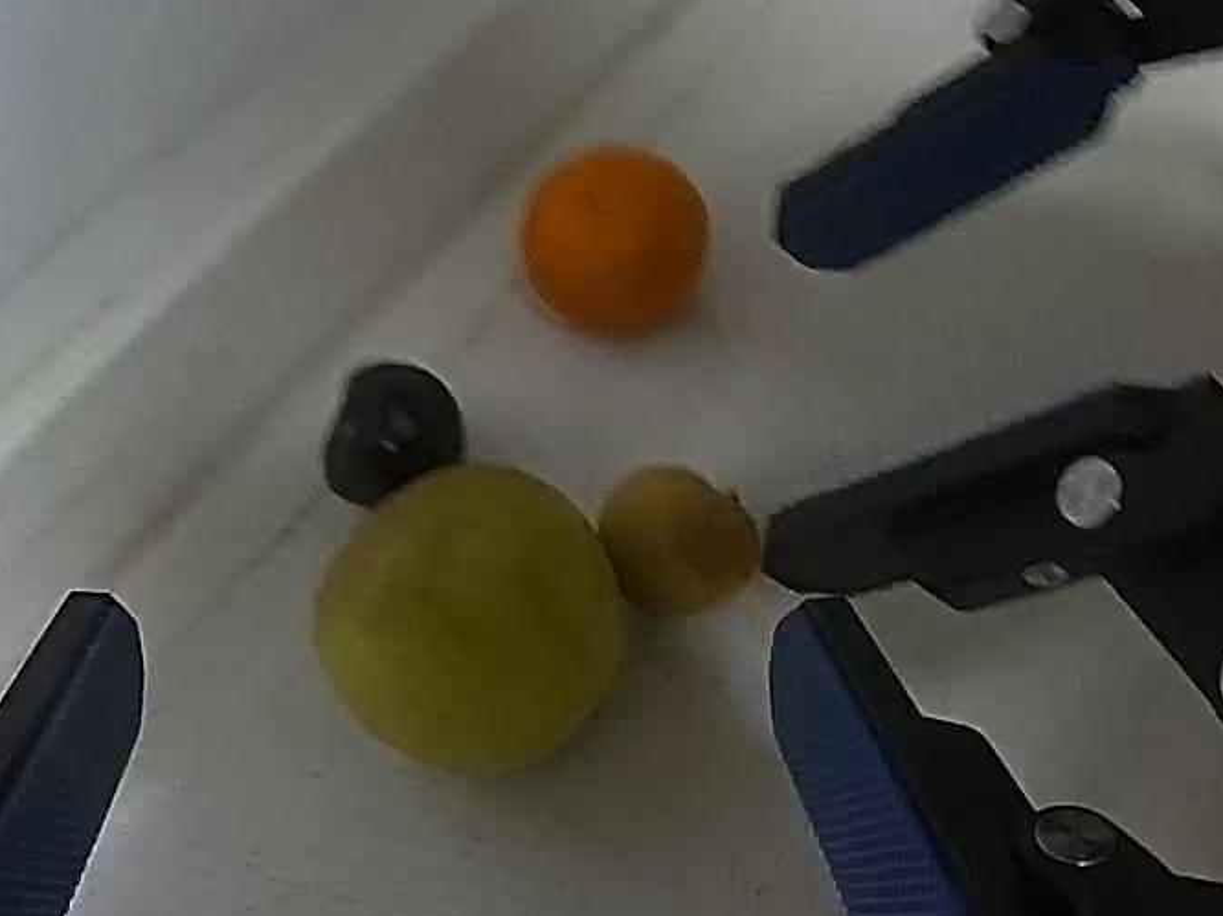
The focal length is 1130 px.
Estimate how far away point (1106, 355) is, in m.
0.196
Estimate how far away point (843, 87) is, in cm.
27.9
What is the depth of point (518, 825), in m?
0.168
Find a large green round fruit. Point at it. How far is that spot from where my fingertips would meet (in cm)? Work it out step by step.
Where the fingertips would meet: at (450, 609), depth ~ 13.1 cm
Large green round fruit: at (471, 603), depth ~ 15.3 cm
Ahead = object depth - fingertip depth = 15.3 - 13.1 = 2.2 cm
Right of the fingertips ~ 0.3 cm
Down from the fingertips ~ 0.5 cm
Distance = sqrt(ahead**2 + right**2 + down**2) = sqrt(2.2**2 + 0.3**2 + 0.5**2) = 2.3 cm
